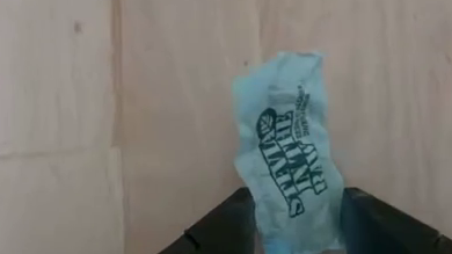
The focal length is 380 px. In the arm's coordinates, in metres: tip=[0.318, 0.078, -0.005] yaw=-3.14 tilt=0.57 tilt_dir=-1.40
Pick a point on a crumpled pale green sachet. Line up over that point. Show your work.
Crumpled pale green sachet: pixel (286, 164)
Where the gripper would land: (297, 201)
Error right in the image: about -0.003 m
Error up in the image: about 0.010 m
Image right, in the arm's axes = (cos(yaw), sin(yaw)) = (cos(-3.14), sin(-3.14)) = (-1.000, -0.002)
Image up, in the arm's axes = (-sin(yaw), cos(yaw)) = (0.002, -1.000)
Move = error right * image right + error up * image up = -0.003 * (-1.000, -0.002) + 0.010 * (0.002, -1.000) = (0.003, -0.010) m
Target = tip + move = (0.318, 0.078) + (0.003, -0.010) = (0.321, 0.068) m
Length of the move = sqrt(0.003^2 + (-0.010)^2) = 0.010 m
Lined up before the move (within 0.02 m)? 0.010 < 0.02, so yes
